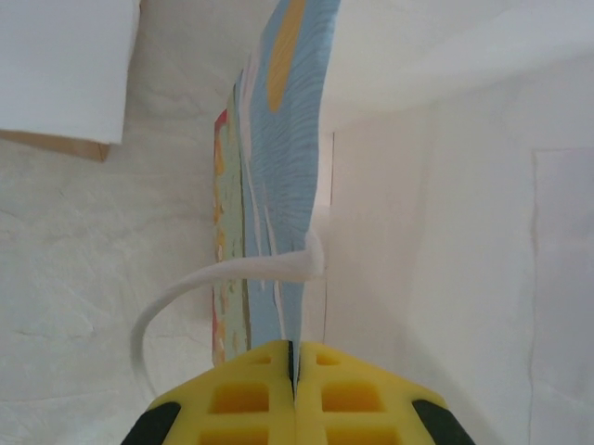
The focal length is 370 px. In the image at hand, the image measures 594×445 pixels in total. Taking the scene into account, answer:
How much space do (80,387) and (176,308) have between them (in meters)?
0.103

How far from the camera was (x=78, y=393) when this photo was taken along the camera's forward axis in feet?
1.034

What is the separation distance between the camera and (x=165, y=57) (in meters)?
0.384

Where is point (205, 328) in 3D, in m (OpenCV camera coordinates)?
(-0.086, 0.105, 0.365)

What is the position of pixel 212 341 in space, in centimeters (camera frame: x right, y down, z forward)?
(-8.0, 11.8, 36.3)

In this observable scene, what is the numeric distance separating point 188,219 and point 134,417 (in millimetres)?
191

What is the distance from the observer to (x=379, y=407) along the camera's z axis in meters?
0.065

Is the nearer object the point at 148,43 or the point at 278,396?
the point at 278,396

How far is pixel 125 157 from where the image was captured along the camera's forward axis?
35.6 centimetres

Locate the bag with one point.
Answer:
[287,139]

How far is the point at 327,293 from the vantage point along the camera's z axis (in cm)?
42.0

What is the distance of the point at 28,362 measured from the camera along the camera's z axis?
0.997ft

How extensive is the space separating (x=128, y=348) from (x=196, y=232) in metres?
0.125

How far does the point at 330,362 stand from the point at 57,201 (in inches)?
13.28

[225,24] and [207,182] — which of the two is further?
[225,24]

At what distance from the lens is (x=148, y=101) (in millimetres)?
372

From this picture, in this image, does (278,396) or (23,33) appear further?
(23,33)

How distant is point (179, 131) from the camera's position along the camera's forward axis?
1.248 feet
